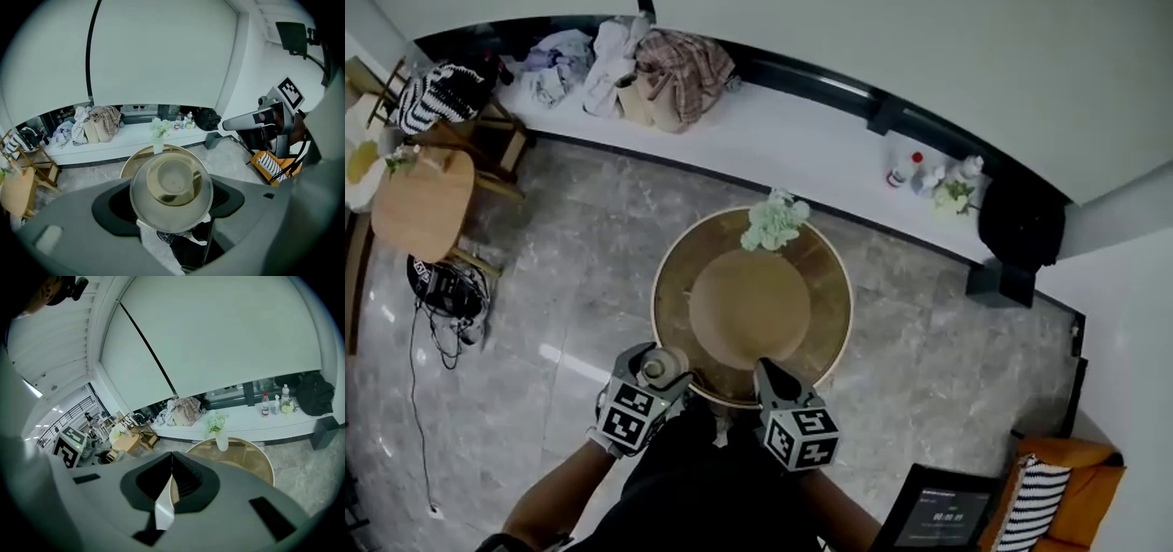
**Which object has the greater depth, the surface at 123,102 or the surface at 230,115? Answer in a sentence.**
That's the surface at 230,115.

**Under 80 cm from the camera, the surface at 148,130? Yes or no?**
no

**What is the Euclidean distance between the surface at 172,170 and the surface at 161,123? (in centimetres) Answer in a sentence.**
It's about 38.5 cm.

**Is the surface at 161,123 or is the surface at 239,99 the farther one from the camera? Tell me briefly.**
the surface at 239,99

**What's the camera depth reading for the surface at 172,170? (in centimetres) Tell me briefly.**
8.6 cm, roughly.

